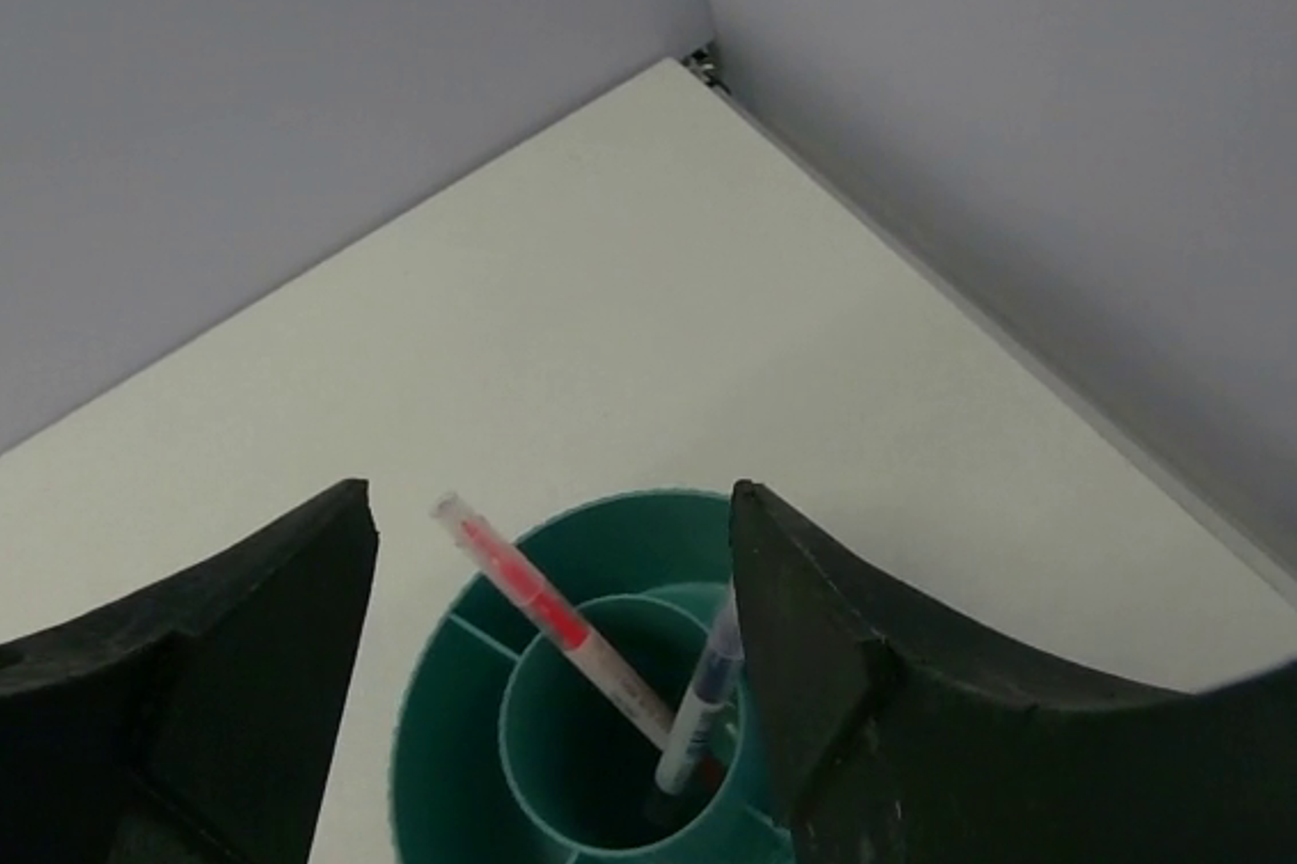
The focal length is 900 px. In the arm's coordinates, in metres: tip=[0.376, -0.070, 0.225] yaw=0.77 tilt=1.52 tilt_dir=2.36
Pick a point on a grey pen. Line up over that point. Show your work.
Grey pen: at (702, 707)
Spot straight below the gripper: (681, 679)
Gap right in the picture ~ 0.004 m
Gap up in the picture ~ -0.006 m
Picture right, in the arm's axes = (cos(yaw), sin(yaw)) = (cos(0.77), sin(0.77)) = (0.718, 0.696)
Picture up, in the arm's axes = (-sin(yaw), cos(yaw)) = (-0.696, 0.718)
Move = gap right * picture right + gap up * picture up = 0.004 * (0.718, 0.696) + (-0.006) * (-0.696, 0.718) = (0.007, -0.002) m
Target = tip + move = (0.376, -0.070) + (0.007, -0.002) = (0.383, -0.072) m
Distance to move = sqrt(0.007**2 + (-0.002)**2) = 0.007 m
Lined up before the move (within 0.02 m)? 0.007 < 0.02, so yes
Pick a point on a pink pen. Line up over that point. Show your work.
Pink pen: at (541, 603)
Spot straight below the gripper: (681, 679)
Gap right in the picture ~ -0.031 m
Gap up in the picture ~ 0.019 m
Picture right, in the arm's axes = (cos(yaw), sin(yaw)) = (cos(0.77), sin(0.77)) = (0.718, 0.696)
Picture up, in the arm's axes = (-sin(yaw), cos(yaw)) = (-0.696, 0.718)
Move = gap right * picture right + gap up * picture up = -0.031 * (0.718, 0.696) + 0.019 * (-0.696, 0.718) = (-0.035, -0.008) m
Target = tip + move = (0.376, -0.070) + (-0.035, -0.008) = (0.341, -0.078) m
Distance to move = sqrt((-0.035)**2 + (-0.008)**2) = 0.036 m
Lined up before the move (within 0.02 m)? 0.036 >= 0.02, so no
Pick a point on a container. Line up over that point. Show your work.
Container: at (431, 732)
Spot straight below the gripper: (681, 679)
Gap right in the picture ~ -0.088 m
Gap up in the picture ~ 0.007 m, ignoring height (the point only appears below the landing spot because of the viewpoint)
Picture right, in the arm's axes = (cos(yaw), sin(yaw)) = (cos(0.77), sin(0.77)) = (0.718, 0.696)
Picture up, in the arm's axes = (-sin(yaw), cos(yaw)) = (-0.696, 0.718)
Move = gap right * picture right + gap up * picture up = -0.088 * (0.718, 0.696) + 0.007 * (-0.696, 0.718) = (-0.068, -0.056) m
Target = tip + move = (0.376, -0.070) + (-0.068, -0.056) = (0.308, -0.126) m
Distance to move = sqrt((-0.068)**2 + (-0.056)**2) = 0.088 m
Lined up before the move (within 0.02 m)? 0.088 >= 0.02, so no
